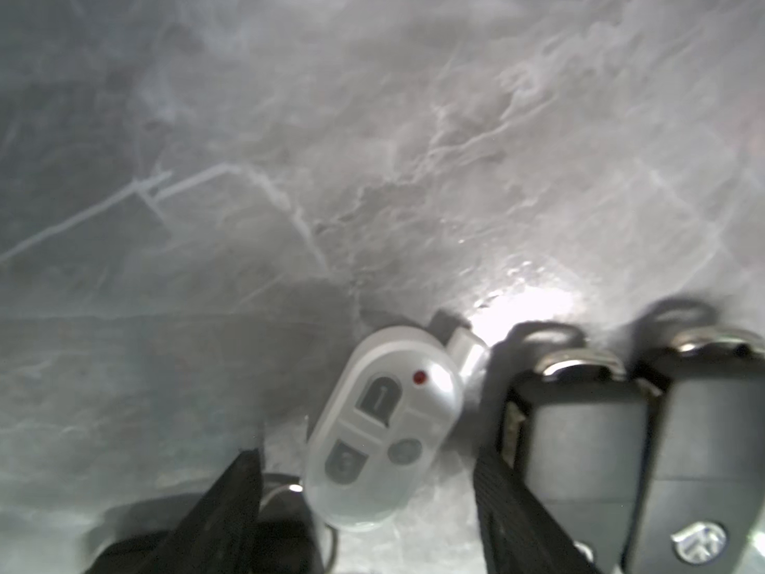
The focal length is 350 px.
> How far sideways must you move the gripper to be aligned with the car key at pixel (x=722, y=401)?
8.0cm to the right
